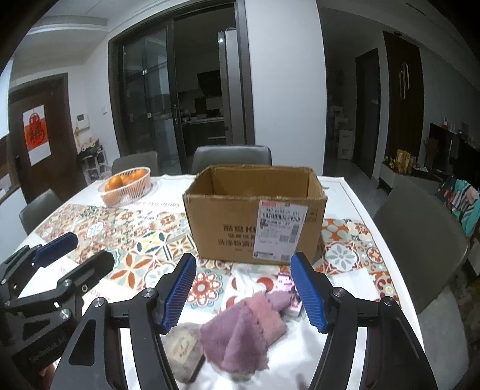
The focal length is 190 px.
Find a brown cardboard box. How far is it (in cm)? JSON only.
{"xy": [222, 199], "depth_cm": 28.3}
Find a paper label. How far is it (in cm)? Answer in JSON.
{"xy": [280, 221], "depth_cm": 28.7}
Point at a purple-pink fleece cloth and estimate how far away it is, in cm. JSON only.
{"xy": [235, 340], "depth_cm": 19.7}
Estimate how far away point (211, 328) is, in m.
0.219
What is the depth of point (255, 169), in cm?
40.0
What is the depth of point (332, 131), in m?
3.131
